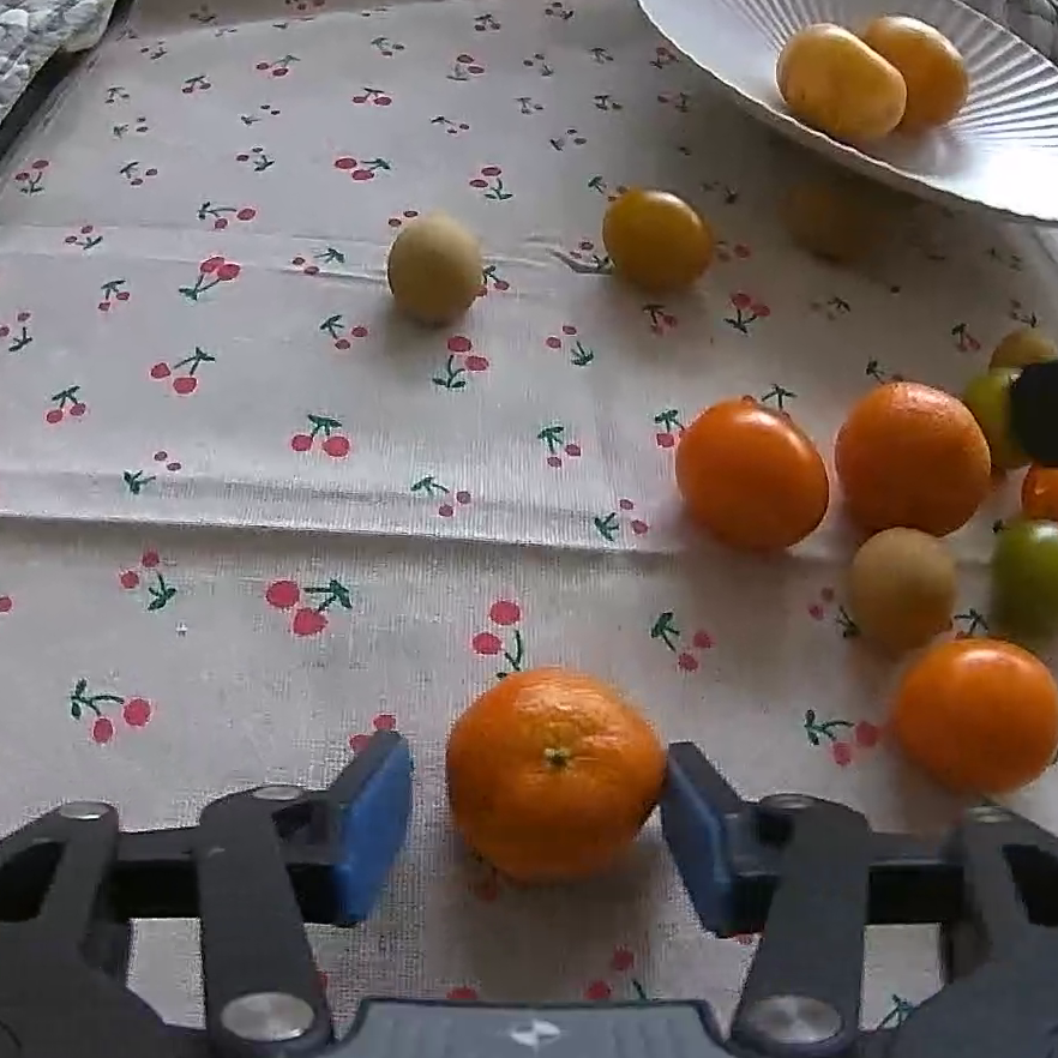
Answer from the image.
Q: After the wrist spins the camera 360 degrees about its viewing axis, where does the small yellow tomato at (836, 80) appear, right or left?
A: Right.
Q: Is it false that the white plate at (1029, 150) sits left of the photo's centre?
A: Yes.
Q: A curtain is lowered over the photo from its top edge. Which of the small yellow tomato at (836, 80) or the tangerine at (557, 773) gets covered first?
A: The small yellow tomato.
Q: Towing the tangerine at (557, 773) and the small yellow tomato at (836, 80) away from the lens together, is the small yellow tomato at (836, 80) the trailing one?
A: No.
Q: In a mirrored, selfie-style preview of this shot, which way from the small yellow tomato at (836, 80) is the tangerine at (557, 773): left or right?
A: Right.
